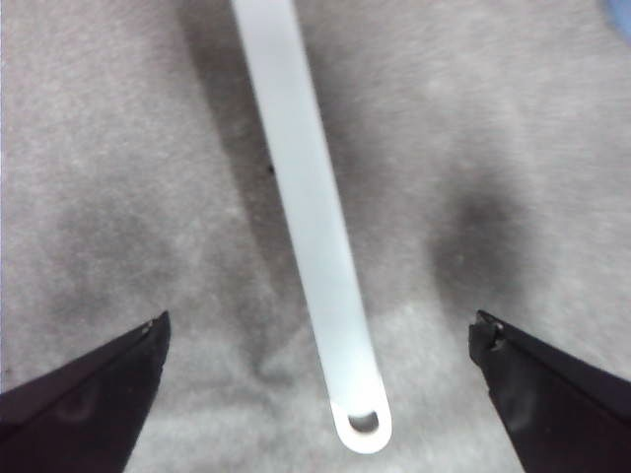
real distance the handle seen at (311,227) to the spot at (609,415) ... 9 cm
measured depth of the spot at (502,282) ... 17 cm
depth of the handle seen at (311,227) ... 15 cm
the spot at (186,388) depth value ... 16 cm
